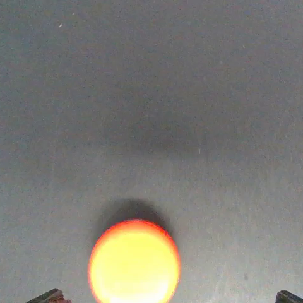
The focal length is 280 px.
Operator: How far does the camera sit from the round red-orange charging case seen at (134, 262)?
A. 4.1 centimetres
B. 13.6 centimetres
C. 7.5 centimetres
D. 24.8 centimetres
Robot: B
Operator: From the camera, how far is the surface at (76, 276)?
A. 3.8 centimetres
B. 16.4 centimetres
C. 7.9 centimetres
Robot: B
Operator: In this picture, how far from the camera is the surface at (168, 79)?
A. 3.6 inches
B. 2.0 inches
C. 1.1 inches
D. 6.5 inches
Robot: D
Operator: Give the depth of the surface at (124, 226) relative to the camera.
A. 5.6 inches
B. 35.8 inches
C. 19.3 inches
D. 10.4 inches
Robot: A
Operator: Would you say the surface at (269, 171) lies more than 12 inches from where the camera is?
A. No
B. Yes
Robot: A
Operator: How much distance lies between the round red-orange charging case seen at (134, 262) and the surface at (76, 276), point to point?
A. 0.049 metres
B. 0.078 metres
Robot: A
